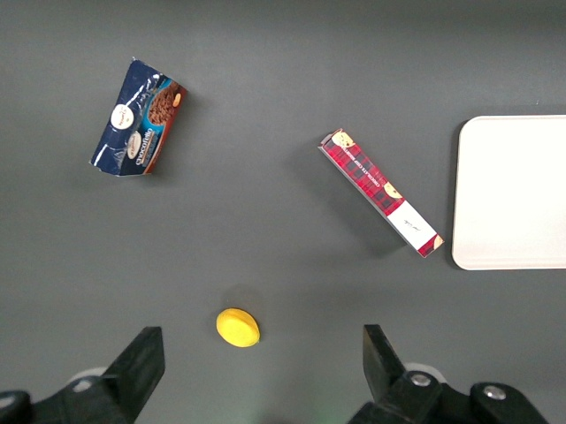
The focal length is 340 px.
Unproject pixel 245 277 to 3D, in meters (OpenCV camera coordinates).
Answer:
(-0.072, 0.110, 0.619)

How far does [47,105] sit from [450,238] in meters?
0.724

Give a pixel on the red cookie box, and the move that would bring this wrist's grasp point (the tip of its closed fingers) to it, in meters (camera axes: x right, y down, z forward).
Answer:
[380,193], offset (0.157, -0.088, 0.359)

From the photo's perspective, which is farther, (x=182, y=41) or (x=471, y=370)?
(x=471, y=370)

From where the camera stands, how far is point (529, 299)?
0.629 metres

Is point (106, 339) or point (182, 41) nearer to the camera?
point (182, 41)

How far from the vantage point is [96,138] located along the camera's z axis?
1.884 feet

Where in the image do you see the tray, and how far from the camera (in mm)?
(513, 256), 611 mm

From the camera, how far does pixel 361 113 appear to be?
0.570 meters

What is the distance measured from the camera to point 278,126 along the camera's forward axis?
572mm

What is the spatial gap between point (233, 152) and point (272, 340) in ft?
1.158

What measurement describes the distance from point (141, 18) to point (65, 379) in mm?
668

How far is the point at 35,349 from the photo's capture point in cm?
64.3

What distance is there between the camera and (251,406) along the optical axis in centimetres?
66.9

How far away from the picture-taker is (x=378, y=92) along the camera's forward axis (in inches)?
22.19

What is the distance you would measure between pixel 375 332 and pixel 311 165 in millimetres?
470

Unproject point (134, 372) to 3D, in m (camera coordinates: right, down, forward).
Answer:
(-0.053, 0.055, 0.121)

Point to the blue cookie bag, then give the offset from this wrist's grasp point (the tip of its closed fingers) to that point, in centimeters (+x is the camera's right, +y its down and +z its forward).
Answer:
[134, 118], offset (-19.4, -18.6, 30.4)

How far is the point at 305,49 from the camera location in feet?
1.806

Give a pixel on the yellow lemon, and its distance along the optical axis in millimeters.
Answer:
(238, 328), 602 millimeters
